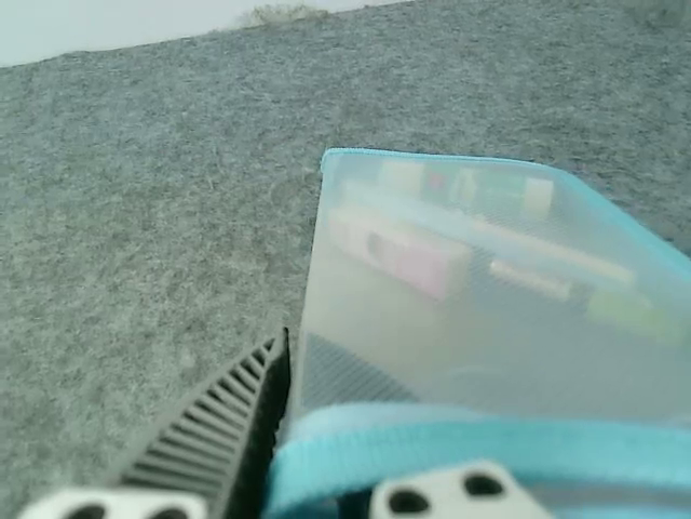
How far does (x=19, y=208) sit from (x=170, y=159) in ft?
0.264

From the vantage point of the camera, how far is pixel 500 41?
0.295 metres

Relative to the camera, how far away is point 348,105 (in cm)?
27.7

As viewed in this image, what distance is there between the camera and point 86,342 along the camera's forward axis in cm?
20.8

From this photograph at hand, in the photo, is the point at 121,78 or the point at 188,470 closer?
the point at 188,470

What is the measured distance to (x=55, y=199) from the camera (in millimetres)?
257

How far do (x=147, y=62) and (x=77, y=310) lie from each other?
0.188 metres

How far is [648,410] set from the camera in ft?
0.516

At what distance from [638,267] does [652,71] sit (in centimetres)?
14.3

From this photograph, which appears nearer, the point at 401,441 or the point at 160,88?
the point at 401,441

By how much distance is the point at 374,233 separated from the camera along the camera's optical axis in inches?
8.38

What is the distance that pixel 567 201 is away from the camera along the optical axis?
0.217 metres

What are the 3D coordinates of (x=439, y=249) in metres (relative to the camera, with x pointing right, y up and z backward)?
(0.040, 0.006, -0.205)

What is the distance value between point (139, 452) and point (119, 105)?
27.4 centimetres

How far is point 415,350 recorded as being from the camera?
176 millimetres

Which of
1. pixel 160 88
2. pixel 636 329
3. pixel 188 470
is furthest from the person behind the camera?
pixel 160 88

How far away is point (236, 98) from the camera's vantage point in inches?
11.50

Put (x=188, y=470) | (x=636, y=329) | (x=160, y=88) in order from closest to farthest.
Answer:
(x=188, y=470)
(x=636, y=329)
(x=160, y=88)

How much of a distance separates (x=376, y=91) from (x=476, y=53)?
2.60 inches

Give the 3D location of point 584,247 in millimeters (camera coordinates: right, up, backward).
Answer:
(97, 6, -199)

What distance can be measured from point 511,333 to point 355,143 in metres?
0.132

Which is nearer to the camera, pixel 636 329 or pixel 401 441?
pixel 401 441

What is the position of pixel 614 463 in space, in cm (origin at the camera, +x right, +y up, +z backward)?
(4.8, -3.5, -8.6)
